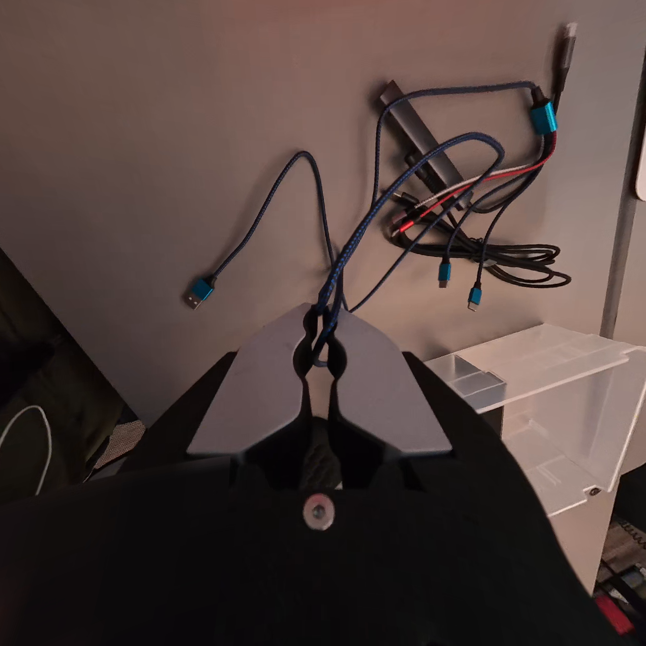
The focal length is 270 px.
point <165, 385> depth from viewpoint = 0.271 m
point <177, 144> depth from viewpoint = 0.204 m
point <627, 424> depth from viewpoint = 0.295 m
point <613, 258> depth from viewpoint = 0.336 m
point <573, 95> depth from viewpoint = 0.252 m
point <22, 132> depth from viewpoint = 0.183 m
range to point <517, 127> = 0.252 m
